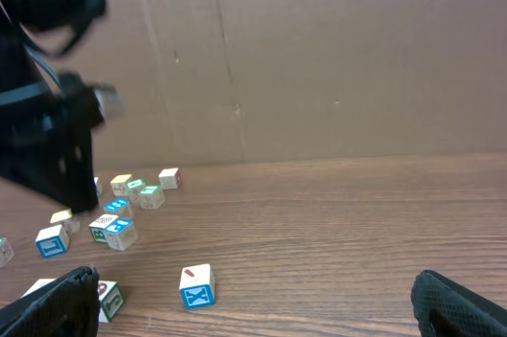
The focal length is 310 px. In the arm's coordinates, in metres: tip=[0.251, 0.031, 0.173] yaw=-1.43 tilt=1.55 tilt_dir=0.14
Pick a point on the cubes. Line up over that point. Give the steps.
Cubes: at (197, 287)
Where the gripper would land: below the picture
Offset right in the picture ≈ -0.089 m
Offset up in the picture ≈ 0.159 m
Picture right, in the arm's axes = (cos(yaw), sin(yaw)) = (cos(-1.43), sin(-1.43)) = (0.140, -0.990)
Picture up, in the arm's axes = (-sin(yaw), cos(yaw)) = (0.990, 0.140)
Move = offset right × picture right + offset up × picture up = -0.089 × (0.140, -0.990) + 0.159 × (0.990, 0.140) = (0.145, 0.110) m
Goal = tip + move = (0.251, 0.031) + (0.145, 0.110) = (0.396, 0.141) m
Distance to move = √(0.145² + 0.110²) = 0.182 m
Lined up before moving (within 0.02 m)? 0.182 ≥ 0.02, so no
